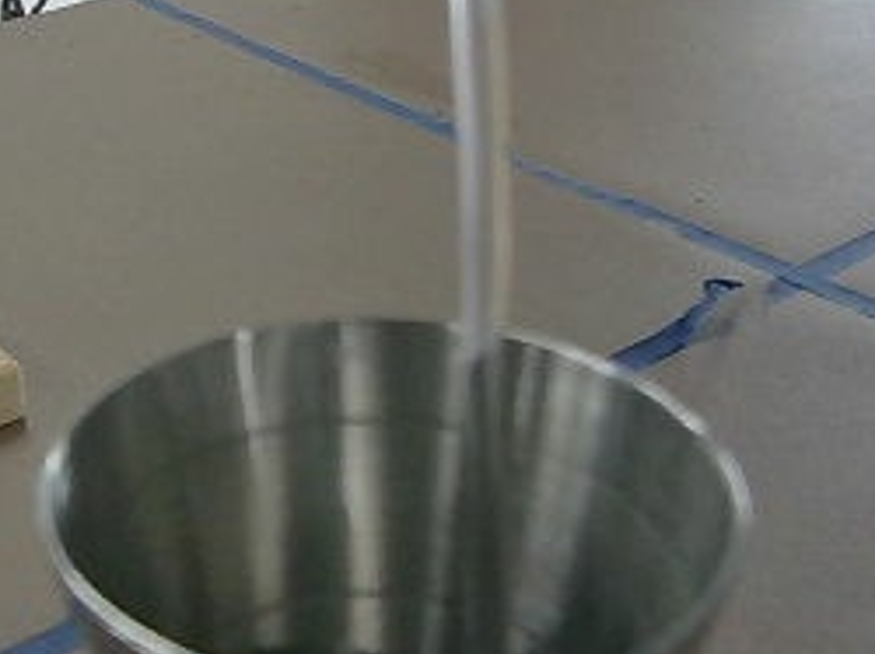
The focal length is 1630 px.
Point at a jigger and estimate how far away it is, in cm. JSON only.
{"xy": [393, 603], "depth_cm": 15.3}
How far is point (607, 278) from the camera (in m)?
0.53
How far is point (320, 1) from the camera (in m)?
0.81
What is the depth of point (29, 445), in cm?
44.7
